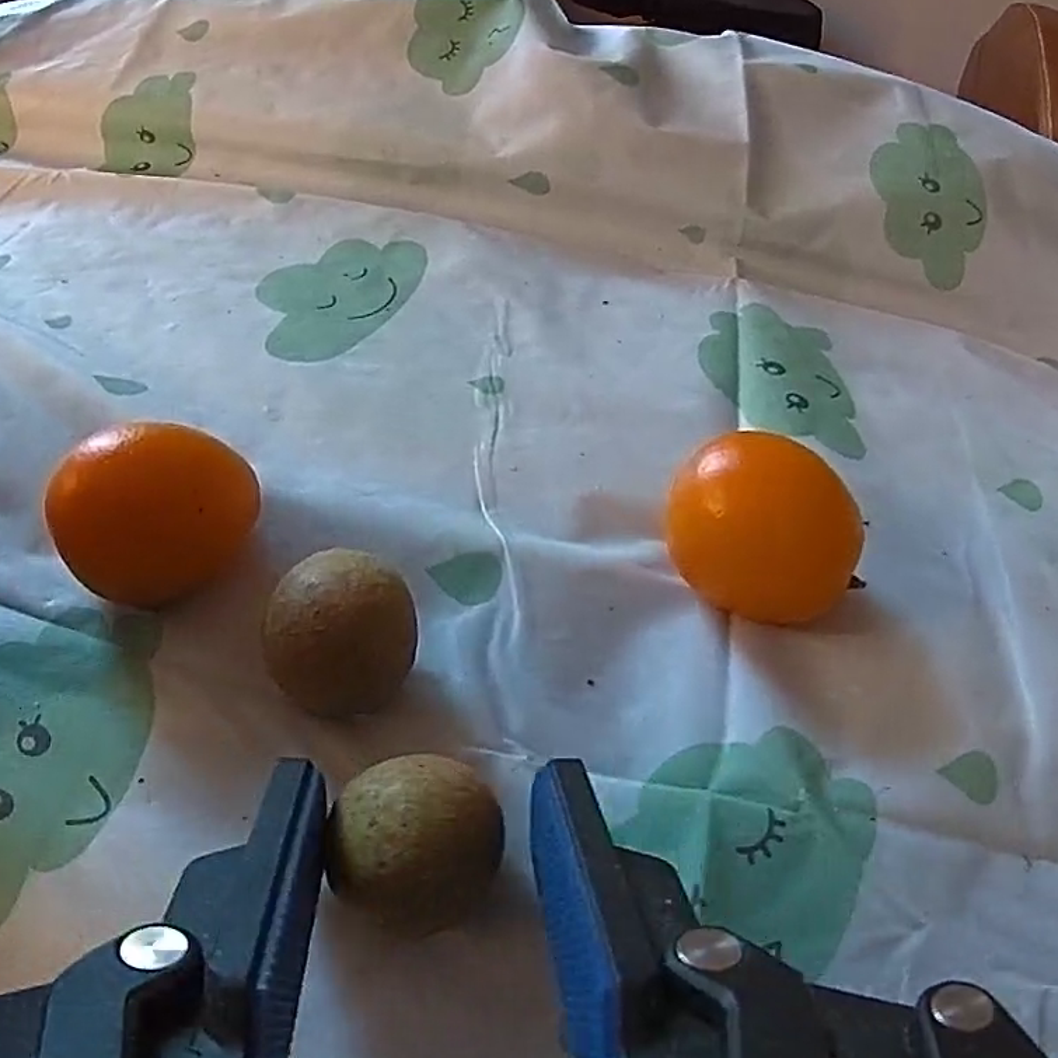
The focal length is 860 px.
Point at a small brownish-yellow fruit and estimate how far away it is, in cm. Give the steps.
Location: (414, 837)
Edges: (366, 912), (466, 766)
Apparent size = sqrt((466 - 366)^2 + (912 - 766)^2) = 177 px
Physical size: about 2.4 cm
Distance from the camera = focal length * physical size / apparent size = 860 * 2.4 / 177 = 11.7 cm
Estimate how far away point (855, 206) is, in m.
0.24
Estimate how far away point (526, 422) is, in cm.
19.7
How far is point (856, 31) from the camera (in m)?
1.70
